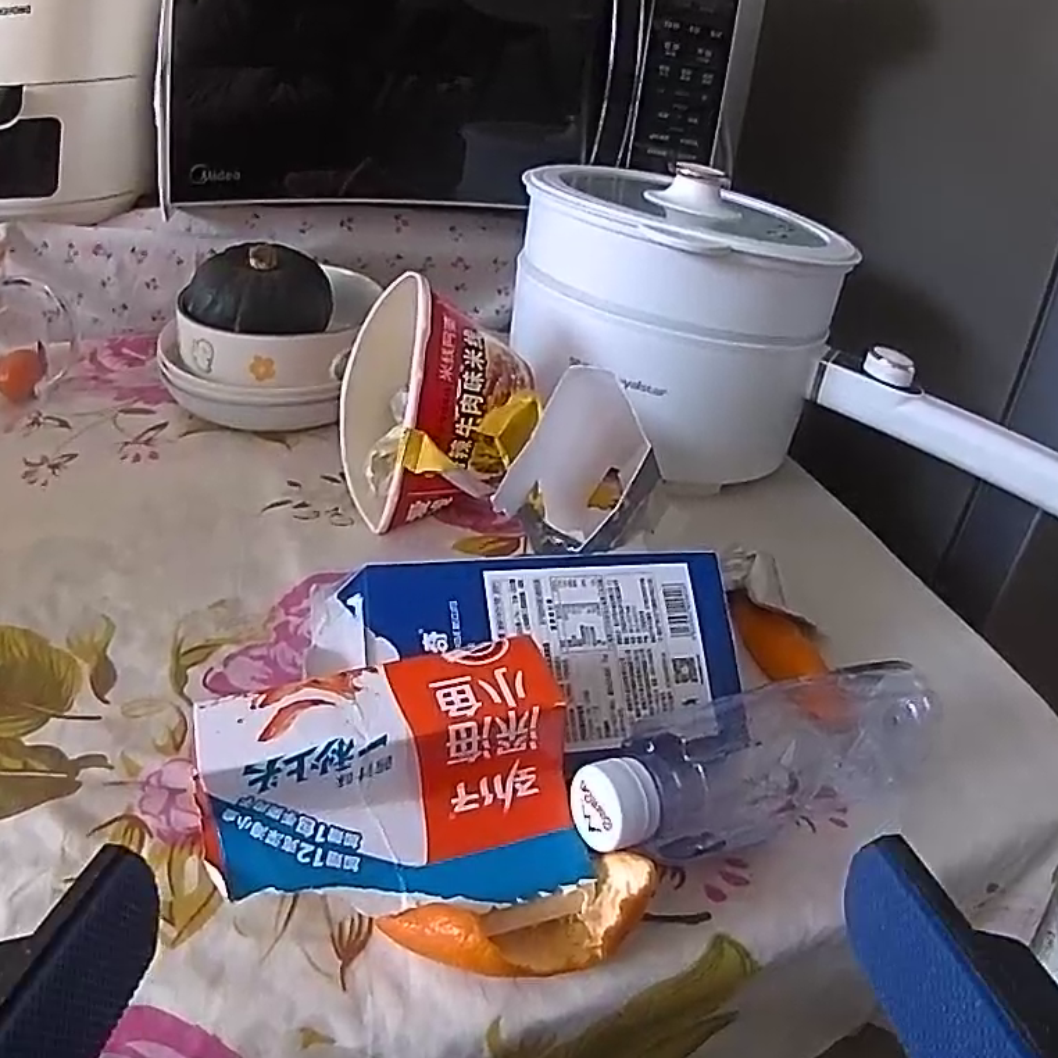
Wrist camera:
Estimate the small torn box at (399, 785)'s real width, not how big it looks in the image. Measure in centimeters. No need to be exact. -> Close to 8 cm.
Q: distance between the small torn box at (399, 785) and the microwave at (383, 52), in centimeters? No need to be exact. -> Roughly 56 cm.
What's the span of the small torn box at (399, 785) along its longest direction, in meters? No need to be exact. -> I'd put the small torn box at (399, 785) at 0.13 m.
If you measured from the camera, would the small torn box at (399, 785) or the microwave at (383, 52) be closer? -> The closer one is the small torn box.
